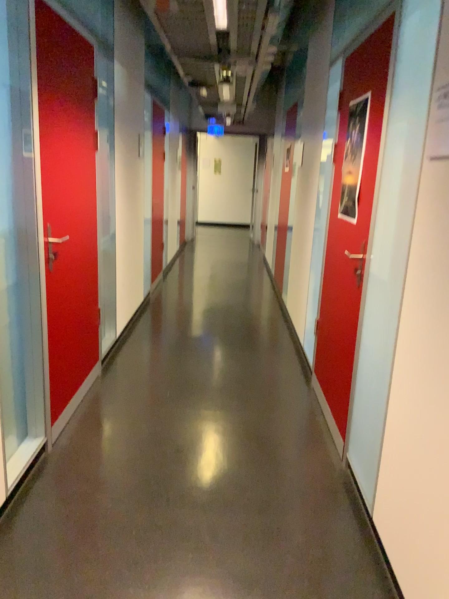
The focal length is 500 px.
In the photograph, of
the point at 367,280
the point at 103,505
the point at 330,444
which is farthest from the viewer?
the point at 330,444

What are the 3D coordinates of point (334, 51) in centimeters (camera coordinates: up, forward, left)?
(159, 327, -73)

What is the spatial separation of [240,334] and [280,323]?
0.45 metres

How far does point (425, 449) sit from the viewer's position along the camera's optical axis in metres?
1.54

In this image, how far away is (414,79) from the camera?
175cm

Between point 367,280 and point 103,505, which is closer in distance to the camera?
point 103,505

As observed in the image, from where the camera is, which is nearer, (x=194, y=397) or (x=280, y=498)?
(x=280, y=498)

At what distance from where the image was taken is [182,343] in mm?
4238

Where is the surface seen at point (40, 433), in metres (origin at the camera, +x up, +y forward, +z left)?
(-0.68, 2.42, 0.89)

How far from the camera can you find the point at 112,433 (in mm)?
2766

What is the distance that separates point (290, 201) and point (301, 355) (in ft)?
5.21

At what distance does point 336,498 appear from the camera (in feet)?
7.53

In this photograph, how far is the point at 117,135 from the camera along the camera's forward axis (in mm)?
3719

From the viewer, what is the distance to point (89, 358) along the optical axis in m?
3.19

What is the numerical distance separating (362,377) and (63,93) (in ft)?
6.46

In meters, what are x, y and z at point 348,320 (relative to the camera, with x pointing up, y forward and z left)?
(-0.15, 2.72, -0.68)

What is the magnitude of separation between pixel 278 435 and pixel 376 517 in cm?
92

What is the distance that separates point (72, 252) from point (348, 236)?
1540mm

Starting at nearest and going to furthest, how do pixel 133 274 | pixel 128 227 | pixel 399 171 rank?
pixel 399 171 → pixel 128 227 → pixel 133 274

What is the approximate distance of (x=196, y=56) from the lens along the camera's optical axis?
3.95 meters

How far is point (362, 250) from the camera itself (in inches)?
100

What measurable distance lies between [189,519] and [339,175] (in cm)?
206

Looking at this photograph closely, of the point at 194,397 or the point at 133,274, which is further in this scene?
the point at 133,274
